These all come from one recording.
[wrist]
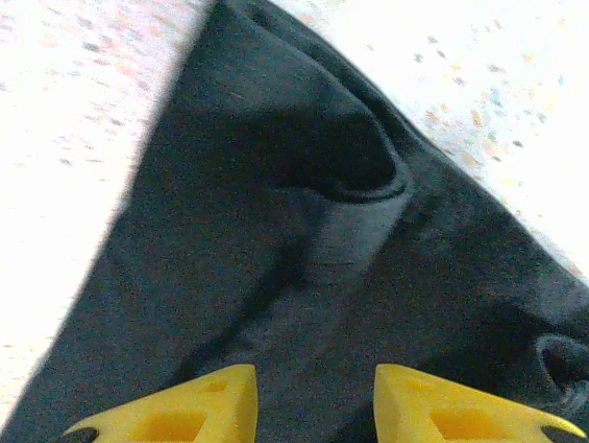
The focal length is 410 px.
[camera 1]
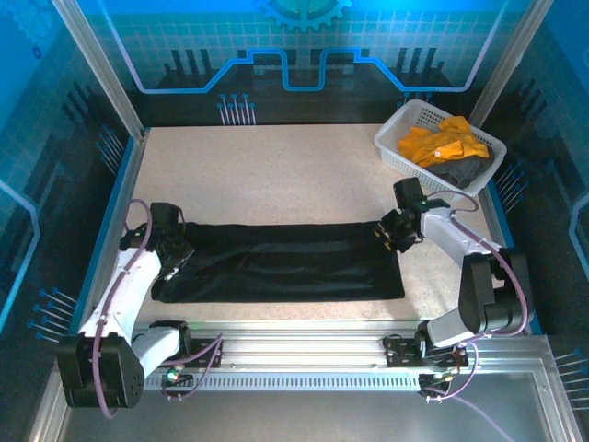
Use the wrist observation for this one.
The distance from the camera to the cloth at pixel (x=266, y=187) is 0.127 m.
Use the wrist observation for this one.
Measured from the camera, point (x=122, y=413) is 0.068 m away.
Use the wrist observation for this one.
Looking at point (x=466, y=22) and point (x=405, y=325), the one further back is point (x=405, y=325).
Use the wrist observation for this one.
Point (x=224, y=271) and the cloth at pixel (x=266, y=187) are 0.040 m apart.
